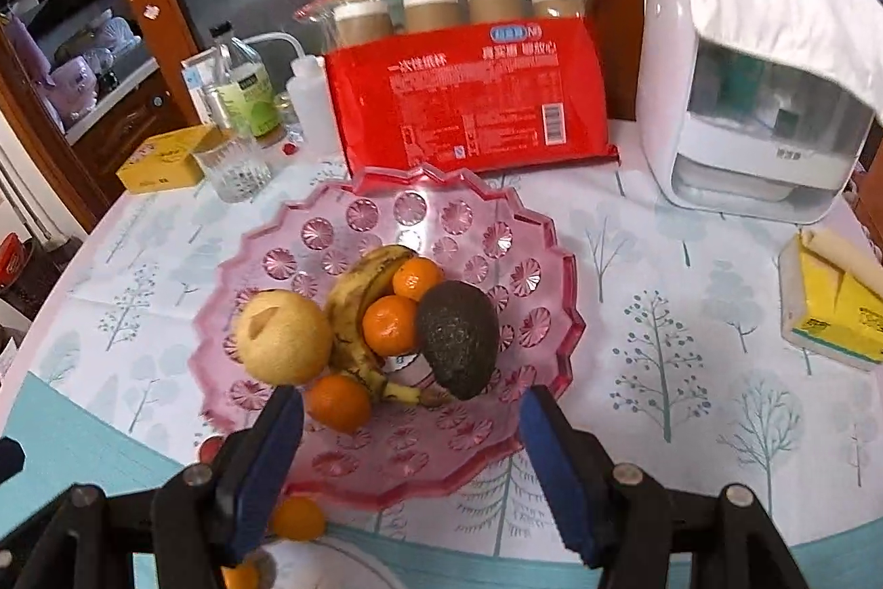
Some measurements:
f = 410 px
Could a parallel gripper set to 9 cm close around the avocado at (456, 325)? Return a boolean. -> true
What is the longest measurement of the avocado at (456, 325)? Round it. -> 8 cm
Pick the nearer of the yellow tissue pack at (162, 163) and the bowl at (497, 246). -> the bowl
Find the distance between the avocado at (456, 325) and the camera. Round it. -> 26 cm
